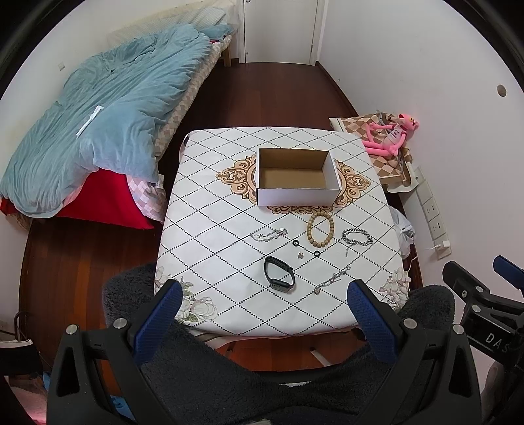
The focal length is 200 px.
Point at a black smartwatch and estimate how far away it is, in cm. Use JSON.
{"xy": [275, 283], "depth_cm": 35.1}
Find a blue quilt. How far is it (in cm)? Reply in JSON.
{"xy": [139, 80], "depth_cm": 58.1}
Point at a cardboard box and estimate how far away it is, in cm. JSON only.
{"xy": [291, 177], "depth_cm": 49.0}
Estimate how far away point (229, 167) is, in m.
0.50
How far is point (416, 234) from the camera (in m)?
0.78
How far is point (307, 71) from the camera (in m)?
1.78
